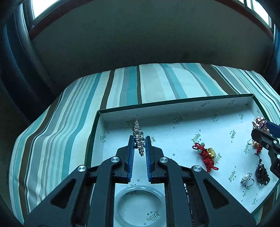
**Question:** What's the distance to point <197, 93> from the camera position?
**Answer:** 20.1 cm

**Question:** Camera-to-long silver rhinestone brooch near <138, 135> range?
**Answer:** 12.2 cm

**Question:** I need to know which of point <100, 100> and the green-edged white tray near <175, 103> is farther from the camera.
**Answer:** point <100, 100>

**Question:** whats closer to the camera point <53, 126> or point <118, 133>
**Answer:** point <118, 133>

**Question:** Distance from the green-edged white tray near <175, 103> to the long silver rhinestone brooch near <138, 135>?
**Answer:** 7.5 cm

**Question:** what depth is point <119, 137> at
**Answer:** 16.3 cm

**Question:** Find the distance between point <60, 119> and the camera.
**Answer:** 23.3 cm

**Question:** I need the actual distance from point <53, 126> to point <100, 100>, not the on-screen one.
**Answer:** 15.8 cm

